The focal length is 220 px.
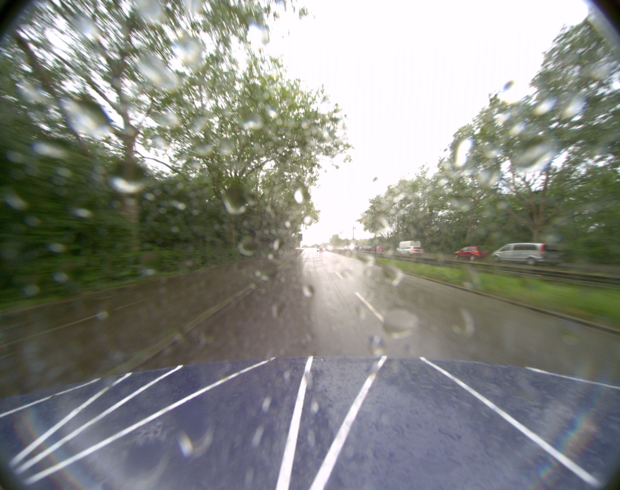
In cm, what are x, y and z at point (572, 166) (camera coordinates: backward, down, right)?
(-2552, -949, 3056)

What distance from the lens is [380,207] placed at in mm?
55842

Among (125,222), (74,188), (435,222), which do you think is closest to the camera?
(74,188)

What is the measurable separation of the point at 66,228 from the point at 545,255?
90.0ft

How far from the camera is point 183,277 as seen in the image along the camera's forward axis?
1063 cm

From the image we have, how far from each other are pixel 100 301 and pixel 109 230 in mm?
2047

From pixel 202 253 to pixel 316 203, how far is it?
2047 inches

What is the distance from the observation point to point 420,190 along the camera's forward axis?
2036 inches

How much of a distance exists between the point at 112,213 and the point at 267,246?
2341cm

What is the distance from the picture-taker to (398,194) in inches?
1741

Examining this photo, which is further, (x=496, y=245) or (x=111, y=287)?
(x=496, y=245)

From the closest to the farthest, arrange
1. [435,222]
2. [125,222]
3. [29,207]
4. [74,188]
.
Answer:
[29,207]
[74,188]
[125,222]
[435,222]

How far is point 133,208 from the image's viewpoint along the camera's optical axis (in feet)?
28.1

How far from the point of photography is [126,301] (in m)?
6.17

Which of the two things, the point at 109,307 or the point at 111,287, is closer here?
the point at 109,307

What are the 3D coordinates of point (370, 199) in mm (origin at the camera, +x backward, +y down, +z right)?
(-56463, -12385, 15307)

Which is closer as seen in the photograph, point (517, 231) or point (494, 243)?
point (517, 231)

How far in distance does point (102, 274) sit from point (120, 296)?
1.08m

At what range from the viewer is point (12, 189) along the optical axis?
16.0ft

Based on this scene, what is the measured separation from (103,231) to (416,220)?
51.0 meters

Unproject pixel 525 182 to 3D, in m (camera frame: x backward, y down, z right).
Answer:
(-26.95, -7.99, 26.51)

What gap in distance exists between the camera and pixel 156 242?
9.73m

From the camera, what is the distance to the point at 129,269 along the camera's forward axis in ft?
26.4
